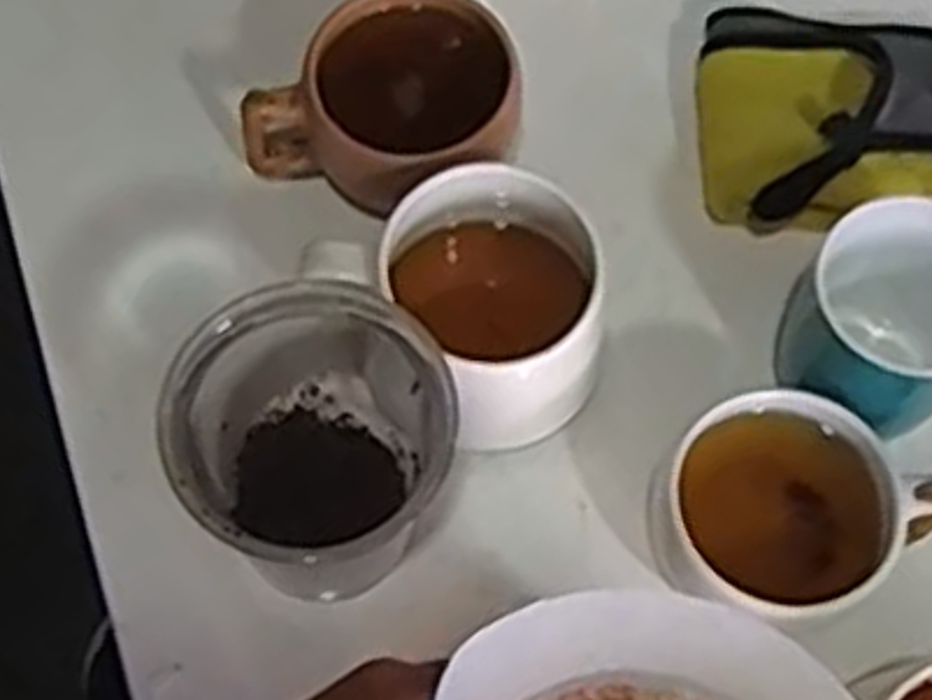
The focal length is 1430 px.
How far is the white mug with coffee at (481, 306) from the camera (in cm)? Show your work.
Endpoints: (489, 163), (489, 456)
Real span: about 10.7 cm
Apparent span = 456 - 163 = 293 px
Depth = focal length * real span / apparent span = 1430 * 10.7 / 293 = 52.2 cm
